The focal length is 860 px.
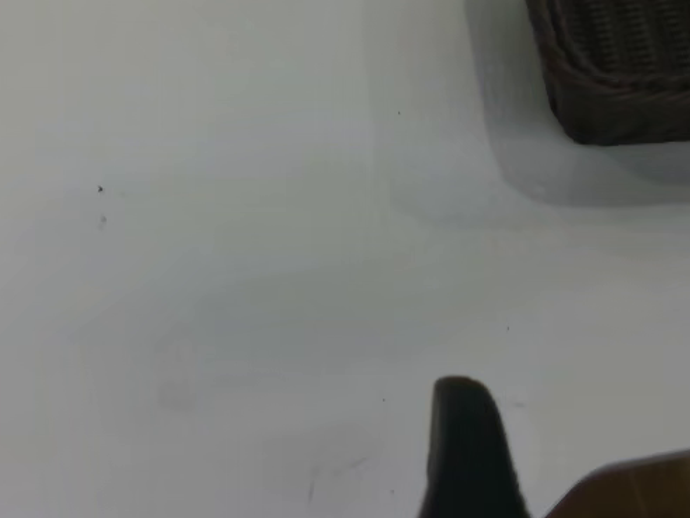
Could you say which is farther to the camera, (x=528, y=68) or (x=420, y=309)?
(x=528, y=68)

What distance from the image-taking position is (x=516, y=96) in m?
0.53

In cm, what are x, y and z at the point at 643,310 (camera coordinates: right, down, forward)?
(15.7, 2.7, 46.3)

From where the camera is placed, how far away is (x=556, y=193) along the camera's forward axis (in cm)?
49.5

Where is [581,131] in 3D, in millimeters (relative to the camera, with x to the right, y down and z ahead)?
(132, -72, 488)

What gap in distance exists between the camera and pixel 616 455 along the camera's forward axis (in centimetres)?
42.9

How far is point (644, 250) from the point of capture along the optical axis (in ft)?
1.57

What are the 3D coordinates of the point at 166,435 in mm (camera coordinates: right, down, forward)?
(-91, 90, 437)

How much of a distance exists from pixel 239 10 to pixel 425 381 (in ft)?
0.91

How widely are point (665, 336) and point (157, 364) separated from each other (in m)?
0.27

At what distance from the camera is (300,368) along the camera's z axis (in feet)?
1.48

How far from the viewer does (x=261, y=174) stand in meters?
0.51

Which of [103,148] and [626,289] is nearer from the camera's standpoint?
[626,289]

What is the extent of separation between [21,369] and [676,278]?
13.89 inches

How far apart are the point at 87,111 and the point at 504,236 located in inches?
10.42

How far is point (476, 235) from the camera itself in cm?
48.4

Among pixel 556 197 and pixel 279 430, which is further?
pixel 556 197

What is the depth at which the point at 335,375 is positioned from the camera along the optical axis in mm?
449

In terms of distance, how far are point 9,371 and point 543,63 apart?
31.6cm

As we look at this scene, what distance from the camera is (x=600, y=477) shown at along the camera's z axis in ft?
1.40

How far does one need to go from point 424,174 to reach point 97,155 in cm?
19.7

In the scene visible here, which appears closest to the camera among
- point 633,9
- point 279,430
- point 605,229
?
point 279,430

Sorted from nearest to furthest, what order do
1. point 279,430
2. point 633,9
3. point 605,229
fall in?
point 279,430, point 605,229, point 633,9
